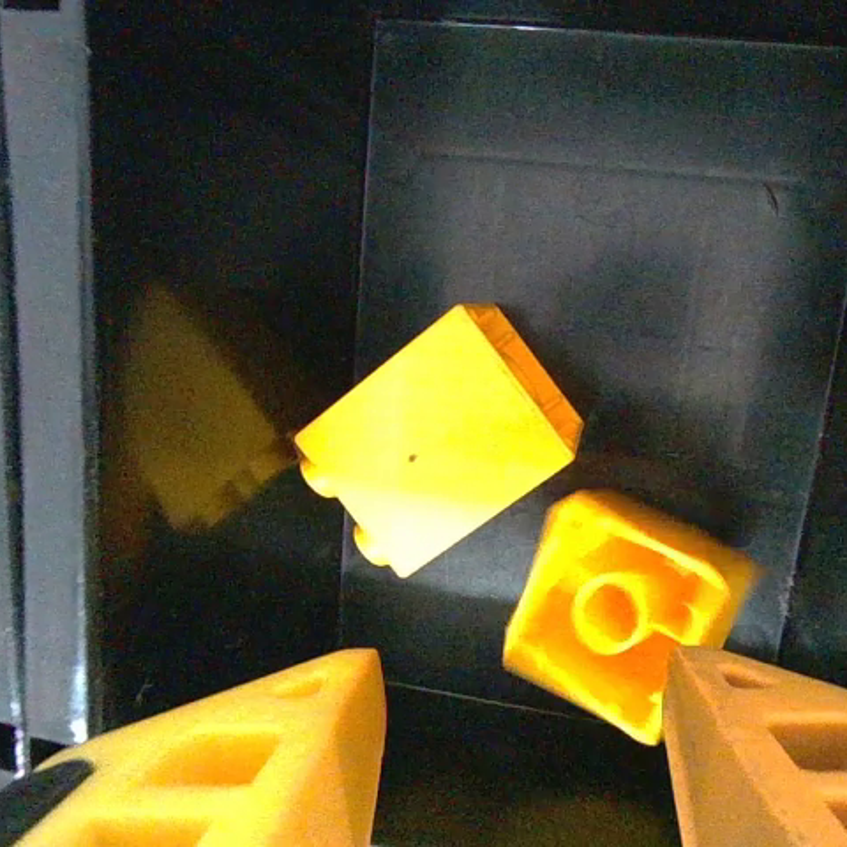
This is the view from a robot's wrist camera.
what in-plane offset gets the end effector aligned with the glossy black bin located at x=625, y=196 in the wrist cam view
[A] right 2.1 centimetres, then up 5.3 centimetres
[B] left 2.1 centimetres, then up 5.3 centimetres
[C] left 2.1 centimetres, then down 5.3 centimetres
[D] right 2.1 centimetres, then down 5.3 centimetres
[A] right 2.1 centimetres, then up 5.3 centimetres
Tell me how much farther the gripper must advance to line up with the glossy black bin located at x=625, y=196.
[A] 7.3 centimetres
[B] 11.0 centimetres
[A] 7.3 centimetres
